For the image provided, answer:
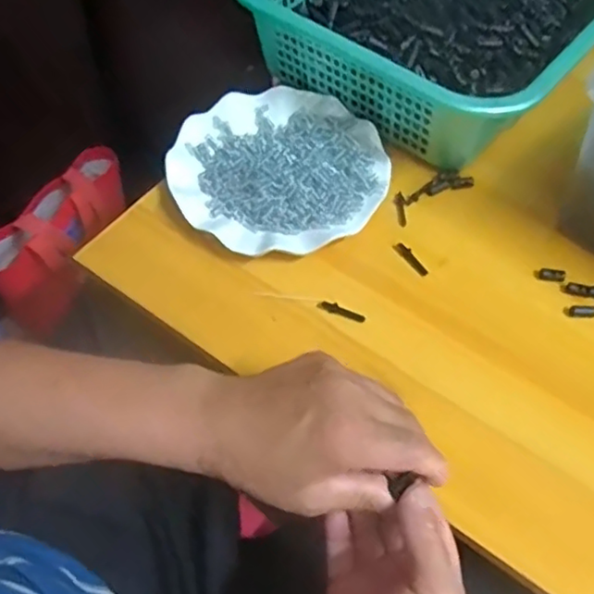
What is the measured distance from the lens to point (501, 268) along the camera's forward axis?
0.522 meters

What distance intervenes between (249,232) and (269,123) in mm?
133

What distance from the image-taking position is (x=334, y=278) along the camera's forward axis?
50.9 centimetres

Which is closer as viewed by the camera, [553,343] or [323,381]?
[323,381]

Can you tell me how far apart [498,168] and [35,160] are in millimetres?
725

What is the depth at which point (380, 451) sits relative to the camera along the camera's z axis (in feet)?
1.071

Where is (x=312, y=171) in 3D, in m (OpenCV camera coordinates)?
(0.012, -0.105, 0.540)

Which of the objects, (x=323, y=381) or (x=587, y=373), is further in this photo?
(x=587, y=373)

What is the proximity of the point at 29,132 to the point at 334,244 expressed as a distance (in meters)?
0.634

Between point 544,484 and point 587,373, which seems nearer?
point 544,484

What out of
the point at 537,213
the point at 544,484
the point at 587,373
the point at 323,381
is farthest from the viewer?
the point at 537,213

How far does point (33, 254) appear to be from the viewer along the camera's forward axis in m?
0.874

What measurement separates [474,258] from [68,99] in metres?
0.691

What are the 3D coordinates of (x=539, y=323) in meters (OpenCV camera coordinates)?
(0.186, 0.020, 0.495)

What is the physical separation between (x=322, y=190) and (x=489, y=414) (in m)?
0.219

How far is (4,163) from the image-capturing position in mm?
950

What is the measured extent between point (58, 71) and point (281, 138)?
0.483 m

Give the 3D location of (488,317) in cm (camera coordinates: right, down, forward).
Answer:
(14.8, 1.6, 49.7)

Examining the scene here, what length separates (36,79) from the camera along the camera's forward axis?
872 millimetres

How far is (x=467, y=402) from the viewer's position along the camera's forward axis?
46.2 cm

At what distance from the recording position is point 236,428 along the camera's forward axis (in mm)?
341

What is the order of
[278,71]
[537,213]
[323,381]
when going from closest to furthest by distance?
1. [323,381]
2. [537,213]
3. [278,71]

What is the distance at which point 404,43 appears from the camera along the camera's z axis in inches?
23.39
